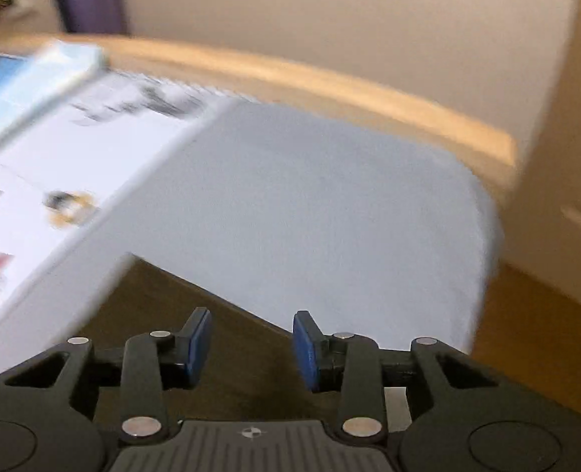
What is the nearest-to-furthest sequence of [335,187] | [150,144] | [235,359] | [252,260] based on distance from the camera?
[235,359], [252,260], [335,187], [150,144]

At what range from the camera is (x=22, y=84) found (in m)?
0.615

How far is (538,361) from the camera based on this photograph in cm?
72.4

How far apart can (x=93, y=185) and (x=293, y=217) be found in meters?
0.252

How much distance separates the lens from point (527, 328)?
0.779 metres

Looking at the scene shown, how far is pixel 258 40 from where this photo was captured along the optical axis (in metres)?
0.904

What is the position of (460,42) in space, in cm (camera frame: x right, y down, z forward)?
(36.8, -40.1, 65.4)

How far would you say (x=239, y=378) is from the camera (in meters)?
0.263

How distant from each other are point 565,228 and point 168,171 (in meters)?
0.902

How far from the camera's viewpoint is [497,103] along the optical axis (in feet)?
2.287

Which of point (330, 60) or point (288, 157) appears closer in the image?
point (288, 157)

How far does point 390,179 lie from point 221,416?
1.010 feet

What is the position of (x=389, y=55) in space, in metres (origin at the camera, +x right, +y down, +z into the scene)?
(0.233, -0.408, 0.763)

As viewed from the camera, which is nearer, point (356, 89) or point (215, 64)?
point (356, 89)

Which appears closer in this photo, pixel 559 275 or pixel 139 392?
pixel 139 392

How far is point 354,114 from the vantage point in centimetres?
47.3

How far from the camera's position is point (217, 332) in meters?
0.287

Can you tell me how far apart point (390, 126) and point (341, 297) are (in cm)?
25.3

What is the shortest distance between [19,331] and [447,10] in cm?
87.5

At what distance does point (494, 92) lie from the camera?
2.250 feet

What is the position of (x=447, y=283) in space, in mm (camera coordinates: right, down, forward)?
(147, 44, 326)

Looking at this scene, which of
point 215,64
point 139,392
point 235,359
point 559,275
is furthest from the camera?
point 559,275

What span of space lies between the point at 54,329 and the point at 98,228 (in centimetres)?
12.5
